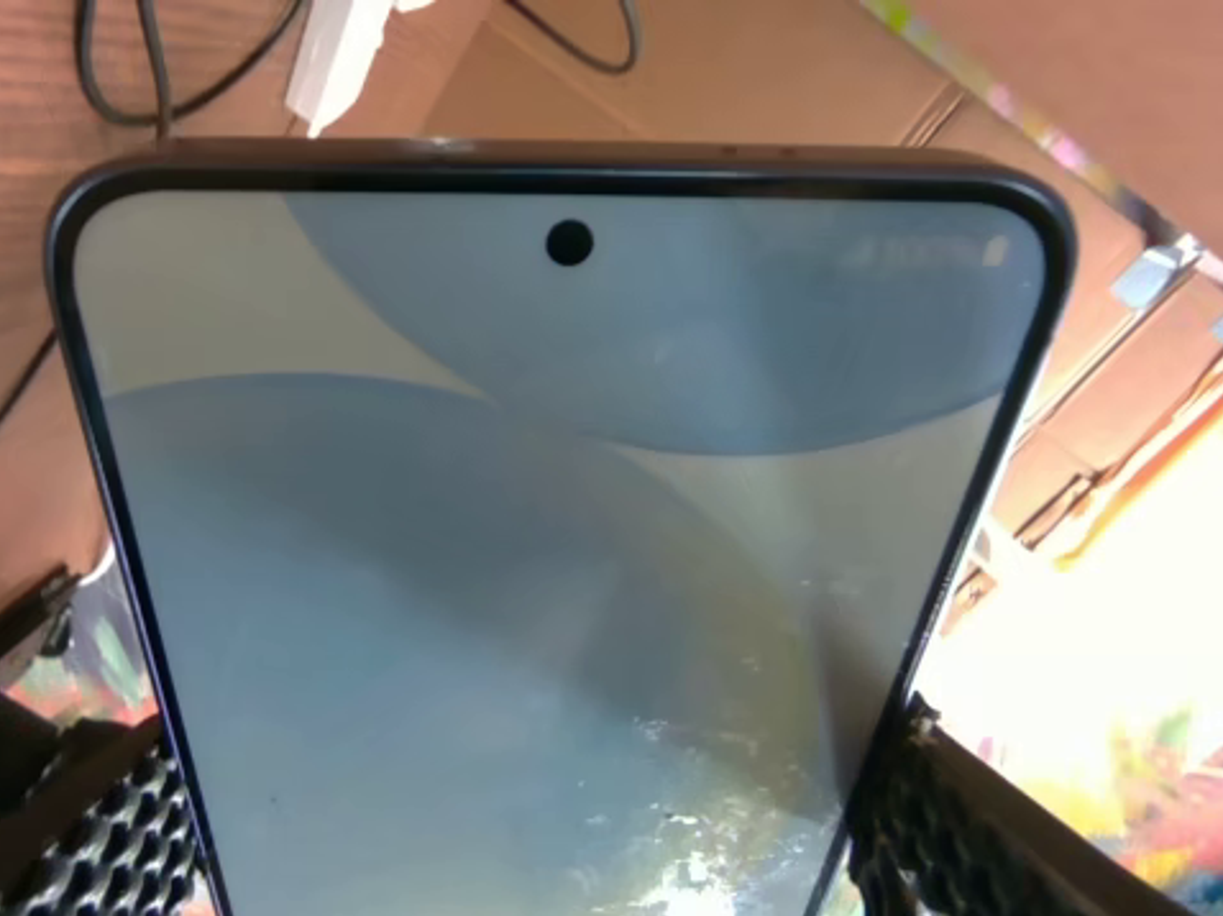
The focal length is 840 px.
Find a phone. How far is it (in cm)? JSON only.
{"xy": [551, 410], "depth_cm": 6.4}
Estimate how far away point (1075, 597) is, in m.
0.96
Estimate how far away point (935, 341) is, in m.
0.06
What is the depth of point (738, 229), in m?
0.06
